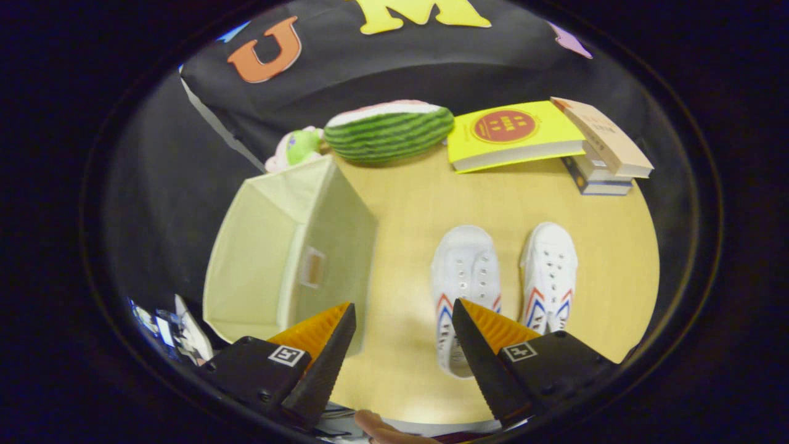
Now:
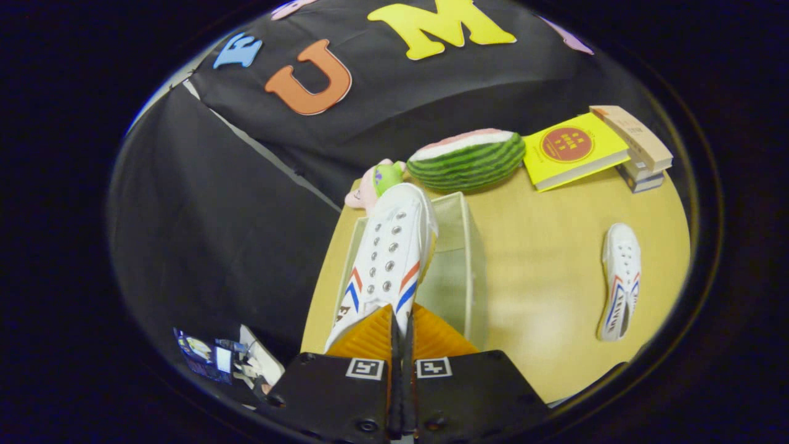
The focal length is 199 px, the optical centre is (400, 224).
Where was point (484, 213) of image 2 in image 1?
[387, 190]
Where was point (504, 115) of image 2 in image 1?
[451, 95]
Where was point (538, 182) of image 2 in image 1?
[455, 160]
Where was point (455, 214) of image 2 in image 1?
[327, 183]
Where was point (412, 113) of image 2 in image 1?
[348, 83]
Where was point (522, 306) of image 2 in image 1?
[405, 301]
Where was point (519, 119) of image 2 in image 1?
[466, 101]
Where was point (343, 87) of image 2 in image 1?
[290, 58]
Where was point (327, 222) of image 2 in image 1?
hidden
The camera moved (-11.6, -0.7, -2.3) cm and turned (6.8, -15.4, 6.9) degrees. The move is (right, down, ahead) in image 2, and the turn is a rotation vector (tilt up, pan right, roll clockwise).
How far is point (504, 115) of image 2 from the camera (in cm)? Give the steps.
In image 1: (451, 95)
Lens distortion: too large to triangulate
Depth by eye: about 44.1 cm
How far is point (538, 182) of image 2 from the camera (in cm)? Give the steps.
In image 1: (455, 160)
Lens distortion: too large to triangulate
Depth by eye: about 33.9 cm
